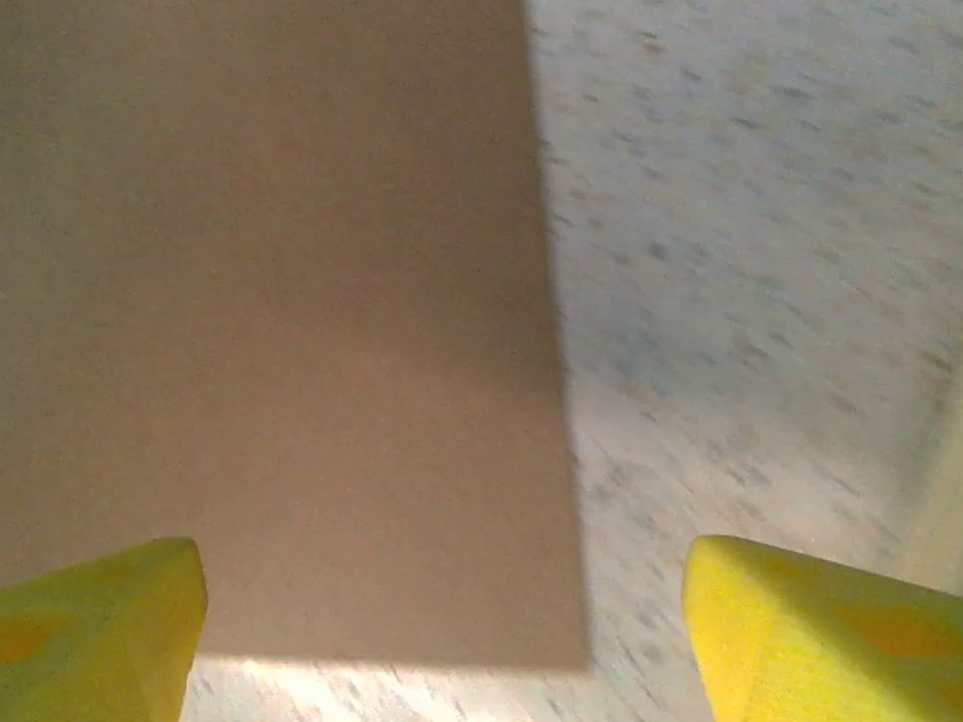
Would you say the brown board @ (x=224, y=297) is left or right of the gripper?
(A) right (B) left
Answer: B
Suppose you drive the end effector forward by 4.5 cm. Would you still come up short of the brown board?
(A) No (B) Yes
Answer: B
